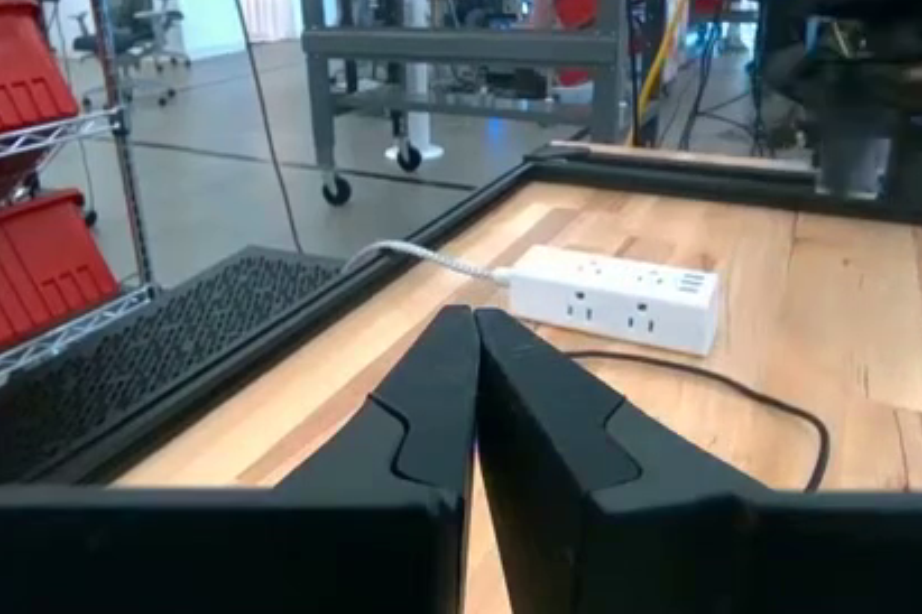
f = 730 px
From end to end, how long is the white power strip located at x=615, y=296?
[1] 19 cm
[2] 13 cm
Answer: 2
Would a ruler show the white power strip located at x=615, y=296 as wider than 2 cm?
[1] Yes
[2] No
Answer: 1
Can you tell how far the white power strip located at x=615, y=296 is from the camera?
[1] 18 cm
[2] 29 cm
[3] 73 cm
[4] 46 cm
Answer: 4
